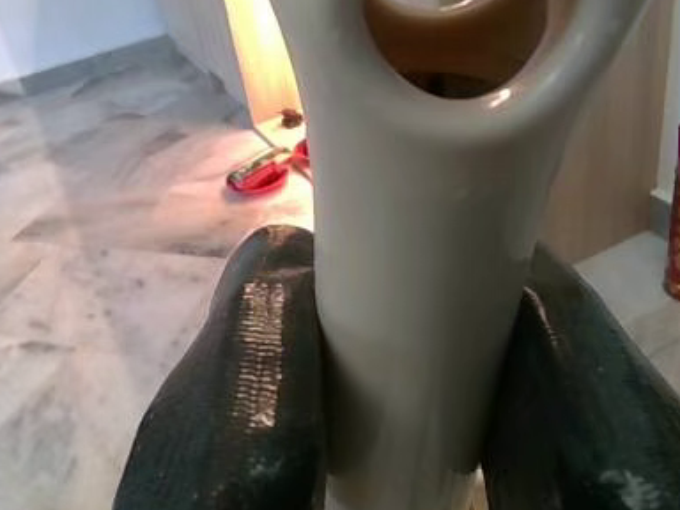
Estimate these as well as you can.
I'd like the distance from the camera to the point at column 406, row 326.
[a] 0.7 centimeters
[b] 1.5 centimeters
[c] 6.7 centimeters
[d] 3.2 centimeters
c

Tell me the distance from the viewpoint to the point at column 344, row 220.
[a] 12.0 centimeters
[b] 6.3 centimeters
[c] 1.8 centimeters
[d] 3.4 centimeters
b

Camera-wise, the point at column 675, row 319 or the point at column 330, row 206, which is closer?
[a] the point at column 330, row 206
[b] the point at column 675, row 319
a

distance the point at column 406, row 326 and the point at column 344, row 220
1.2 centimeters.

